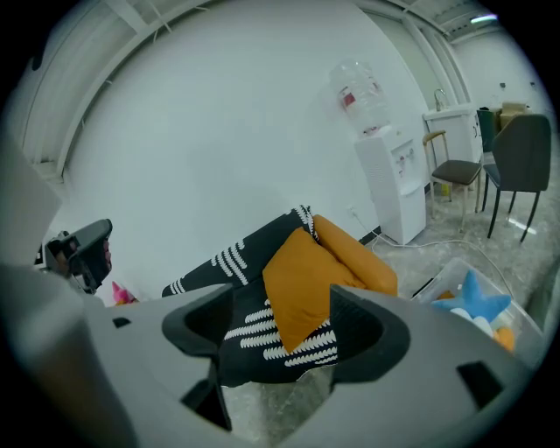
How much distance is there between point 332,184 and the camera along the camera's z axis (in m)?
0.855

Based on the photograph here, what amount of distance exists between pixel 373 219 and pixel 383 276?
33.91 inches

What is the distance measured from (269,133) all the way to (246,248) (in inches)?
29.40

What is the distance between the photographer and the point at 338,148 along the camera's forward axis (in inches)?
30.65

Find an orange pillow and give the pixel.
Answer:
[301,278]

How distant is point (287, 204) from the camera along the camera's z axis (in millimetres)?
869

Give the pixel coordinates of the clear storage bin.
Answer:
(443, 282)

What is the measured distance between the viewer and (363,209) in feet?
3.101

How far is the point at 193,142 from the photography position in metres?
0.675

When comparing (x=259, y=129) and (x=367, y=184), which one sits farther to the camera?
(x=367, y=184)

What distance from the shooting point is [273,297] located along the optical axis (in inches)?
20.70

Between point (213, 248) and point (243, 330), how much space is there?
0.594 meters

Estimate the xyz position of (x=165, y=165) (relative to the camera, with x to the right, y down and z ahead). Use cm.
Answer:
(-76.9, -38.8, 69.2)

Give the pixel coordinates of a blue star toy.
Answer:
(477,302)

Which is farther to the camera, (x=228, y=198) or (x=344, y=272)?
(x=228, y=198)

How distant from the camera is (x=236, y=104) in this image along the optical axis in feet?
2.074

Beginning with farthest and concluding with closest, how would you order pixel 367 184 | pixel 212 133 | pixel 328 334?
pixel 367 184
pixel 212 133
pixel 328 334

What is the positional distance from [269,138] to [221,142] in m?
0.292

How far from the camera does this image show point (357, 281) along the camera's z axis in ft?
1.218

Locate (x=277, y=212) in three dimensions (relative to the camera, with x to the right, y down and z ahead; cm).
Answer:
(-0.9, -7.2, 87.9)
